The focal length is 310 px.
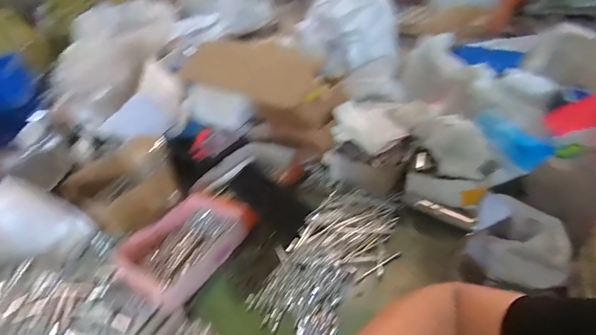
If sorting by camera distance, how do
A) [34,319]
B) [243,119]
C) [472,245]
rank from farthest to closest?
[472,245] > [243,119] > [34,319]

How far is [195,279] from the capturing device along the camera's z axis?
48.0cm

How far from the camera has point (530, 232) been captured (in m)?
0.839

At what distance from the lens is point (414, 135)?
0.615 m

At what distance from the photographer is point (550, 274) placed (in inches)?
31.63

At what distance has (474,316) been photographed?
0.952 feet

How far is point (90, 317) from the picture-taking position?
0.446m

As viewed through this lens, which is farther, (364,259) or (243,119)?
(243,119)

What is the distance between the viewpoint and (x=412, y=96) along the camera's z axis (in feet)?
4.864

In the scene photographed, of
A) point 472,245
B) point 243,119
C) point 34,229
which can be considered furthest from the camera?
point 472,245

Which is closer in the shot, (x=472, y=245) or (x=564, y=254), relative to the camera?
(x=564, y=254)

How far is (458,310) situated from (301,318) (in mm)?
213

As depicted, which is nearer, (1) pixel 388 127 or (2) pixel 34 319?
(2) pixel 34 319

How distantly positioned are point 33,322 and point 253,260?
30.9 cm

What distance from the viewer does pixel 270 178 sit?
0.622 m

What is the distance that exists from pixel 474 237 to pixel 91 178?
98.2 centimetres

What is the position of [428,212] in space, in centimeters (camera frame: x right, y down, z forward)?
(22.8, 7.9, 54.8)

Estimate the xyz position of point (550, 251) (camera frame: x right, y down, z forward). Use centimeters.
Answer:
(64.4, 21.6, 80.4)

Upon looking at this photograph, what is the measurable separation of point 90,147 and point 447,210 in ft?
2.611

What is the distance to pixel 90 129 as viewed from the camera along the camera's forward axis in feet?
2.548

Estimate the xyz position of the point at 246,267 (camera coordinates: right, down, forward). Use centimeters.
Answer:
(-8.2, 16.0, 50.4)

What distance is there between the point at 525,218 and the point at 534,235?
0.047 metres

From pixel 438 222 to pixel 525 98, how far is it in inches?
27.47
